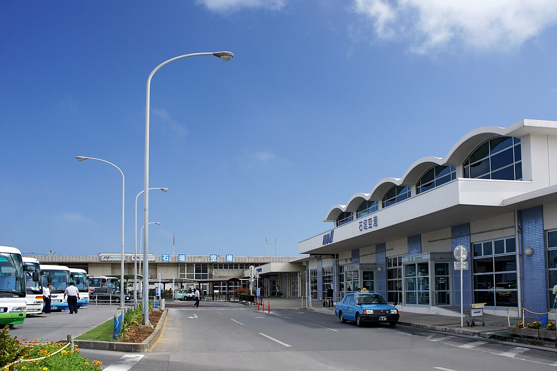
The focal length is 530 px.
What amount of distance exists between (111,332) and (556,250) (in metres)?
16.7

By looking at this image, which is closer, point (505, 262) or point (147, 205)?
point (147, 205)

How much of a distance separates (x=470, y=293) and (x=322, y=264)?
27.6 meters

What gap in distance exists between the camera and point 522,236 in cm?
2245

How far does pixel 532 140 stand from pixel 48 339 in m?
20.1

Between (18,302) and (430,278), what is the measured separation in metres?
19.9

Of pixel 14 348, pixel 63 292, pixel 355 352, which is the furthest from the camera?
pixel 63 292

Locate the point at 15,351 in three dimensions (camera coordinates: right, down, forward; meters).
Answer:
(-3.89, 2.46, 7.87)

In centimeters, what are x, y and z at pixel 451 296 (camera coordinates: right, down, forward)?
(916, 588, 2802)

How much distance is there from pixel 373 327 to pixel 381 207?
668 inches

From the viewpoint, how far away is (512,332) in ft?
54.5

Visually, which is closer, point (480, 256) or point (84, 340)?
point (84, 340)

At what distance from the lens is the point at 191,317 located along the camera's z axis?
30703mm

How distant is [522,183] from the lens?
2217cm

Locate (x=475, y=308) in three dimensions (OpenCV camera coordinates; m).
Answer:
(7.54, 4.72, 20.28)

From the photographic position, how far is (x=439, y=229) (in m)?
29.7

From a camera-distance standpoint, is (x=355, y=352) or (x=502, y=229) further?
(x=502, y=229)

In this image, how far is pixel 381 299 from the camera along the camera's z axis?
23.8 metres

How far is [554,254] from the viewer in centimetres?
2077

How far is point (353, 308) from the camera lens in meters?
23.4

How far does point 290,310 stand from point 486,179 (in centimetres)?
2052

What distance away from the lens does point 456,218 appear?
25609 mm

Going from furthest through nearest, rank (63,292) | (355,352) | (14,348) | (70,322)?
(63,292)
(70,322)
(355,352)
(14,348)
